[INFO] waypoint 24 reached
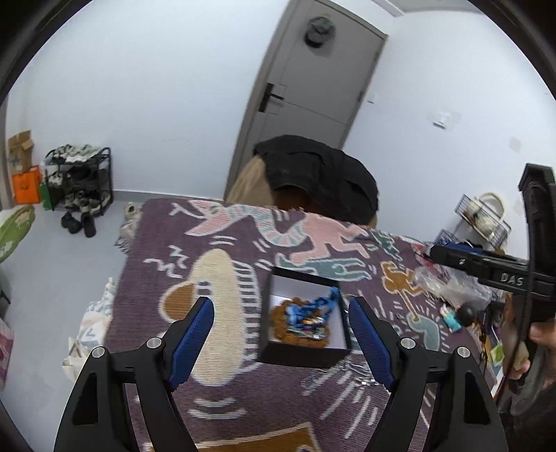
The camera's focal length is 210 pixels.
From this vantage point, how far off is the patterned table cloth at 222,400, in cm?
18
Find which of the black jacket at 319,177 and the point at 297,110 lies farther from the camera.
point at 297,110
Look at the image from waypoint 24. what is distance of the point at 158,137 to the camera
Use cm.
127
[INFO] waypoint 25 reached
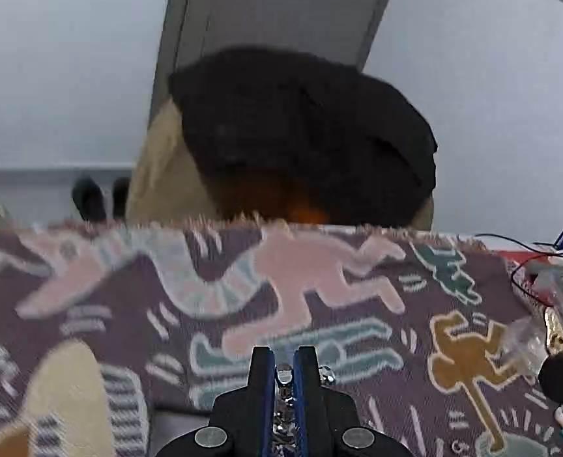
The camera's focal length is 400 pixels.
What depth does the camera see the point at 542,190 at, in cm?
92
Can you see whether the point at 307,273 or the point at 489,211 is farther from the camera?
point at 489,211
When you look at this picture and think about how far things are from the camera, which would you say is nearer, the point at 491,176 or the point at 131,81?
point at 491,176
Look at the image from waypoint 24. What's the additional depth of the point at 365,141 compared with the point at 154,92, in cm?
41
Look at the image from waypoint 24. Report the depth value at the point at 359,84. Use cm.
134
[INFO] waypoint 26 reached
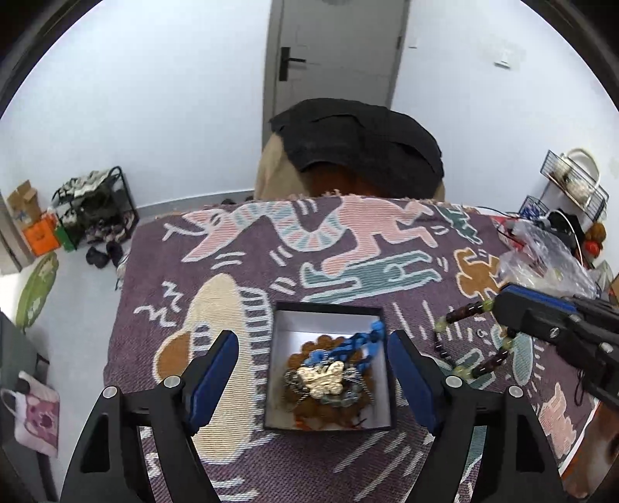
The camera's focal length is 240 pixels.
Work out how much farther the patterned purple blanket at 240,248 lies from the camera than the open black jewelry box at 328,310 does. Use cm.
12
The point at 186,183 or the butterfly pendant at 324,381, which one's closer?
butterfly pendant at 324,381
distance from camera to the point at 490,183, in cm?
80
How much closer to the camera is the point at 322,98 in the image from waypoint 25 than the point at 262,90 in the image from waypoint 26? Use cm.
49
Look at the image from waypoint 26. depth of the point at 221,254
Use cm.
32
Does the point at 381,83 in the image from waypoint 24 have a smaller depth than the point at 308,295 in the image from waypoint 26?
no
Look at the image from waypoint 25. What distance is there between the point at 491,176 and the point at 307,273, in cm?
90
